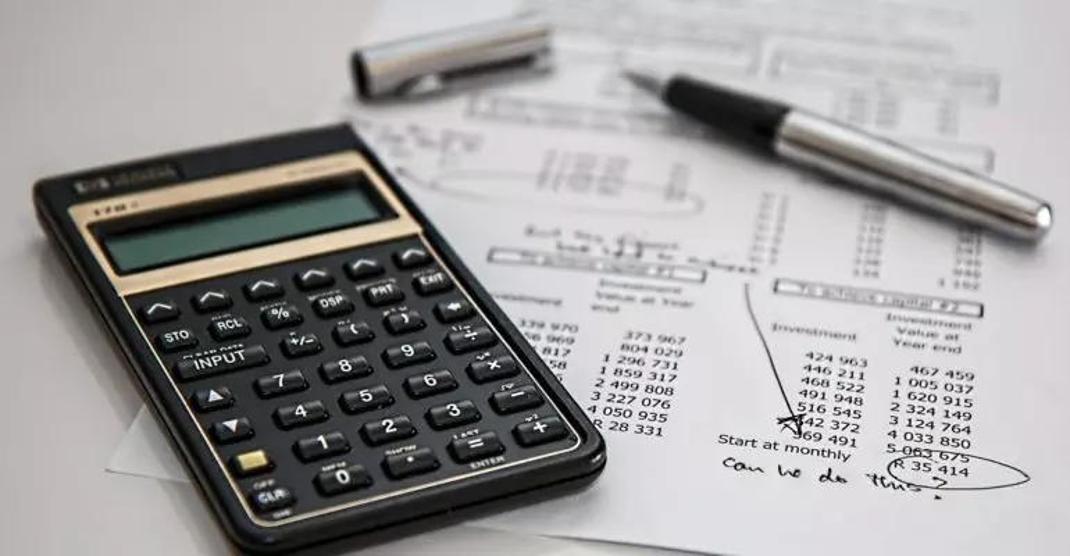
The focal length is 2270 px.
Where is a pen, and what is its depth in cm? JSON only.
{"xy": [853, 157], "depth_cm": 51.3}
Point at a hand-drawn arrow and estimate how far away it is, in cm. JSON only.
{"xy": [791, 416], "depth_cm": 44.4}
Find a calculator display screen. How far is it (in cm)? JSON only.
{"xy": [239, 227], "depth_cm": 47.6}
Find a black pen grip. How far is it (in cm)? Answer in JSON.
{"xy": [727, 110], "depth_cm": 53.4}
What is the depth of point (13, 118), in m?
0.545
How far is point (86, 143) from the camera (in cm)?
53.8
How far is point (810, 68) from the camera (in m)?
0.571
